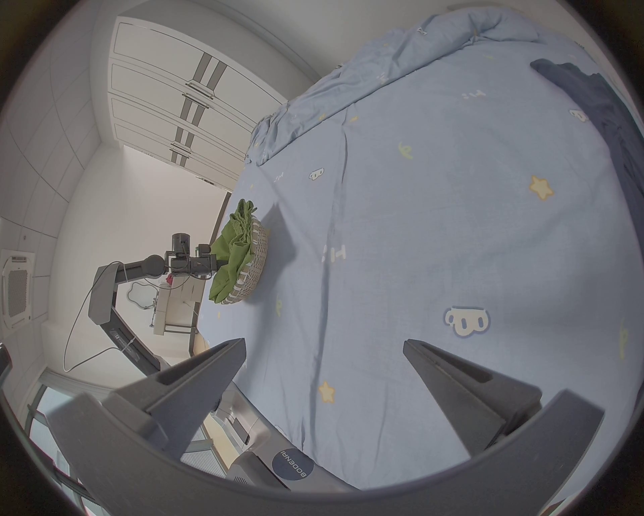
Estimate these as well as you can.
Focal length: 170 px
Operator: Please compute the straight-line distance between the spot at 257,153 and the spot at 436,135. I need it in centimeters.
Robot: They're about 86.3 centimeters apart.
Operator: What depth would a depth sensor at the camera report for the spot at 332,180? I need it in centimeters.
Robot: It's roughly 38.2 centimeters from the lens.
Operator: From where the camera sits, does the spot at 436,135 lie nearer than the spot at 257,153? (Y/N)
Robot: Y
